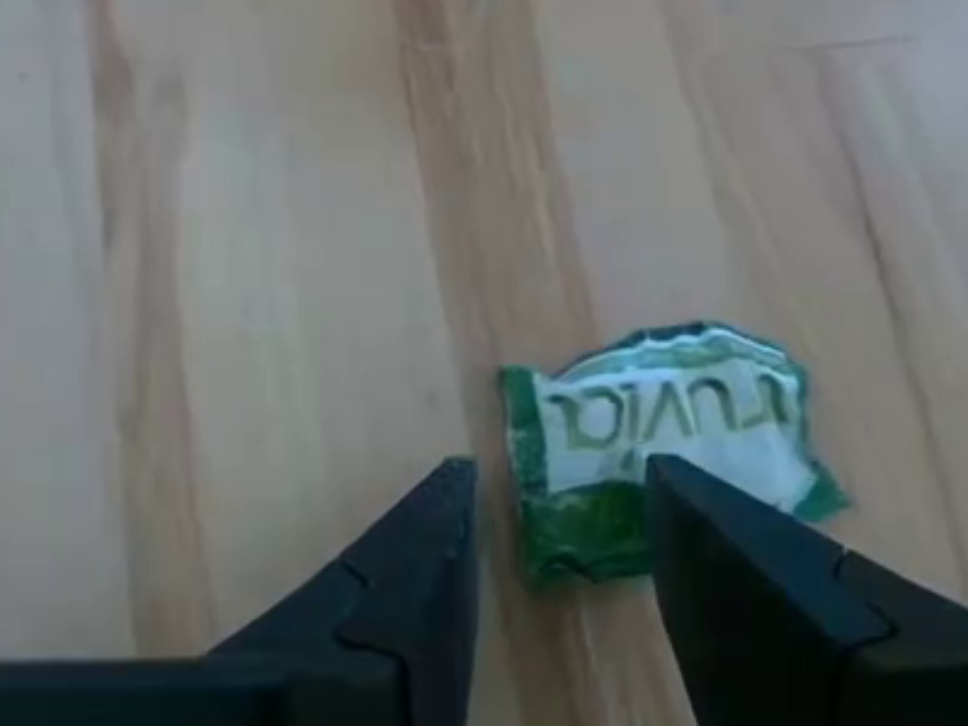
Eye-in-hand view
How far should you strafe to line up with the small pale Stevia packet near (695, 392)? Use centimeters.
2.0 cm right
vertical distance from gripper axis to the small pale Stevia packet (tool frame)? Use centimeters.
1.1 cm up
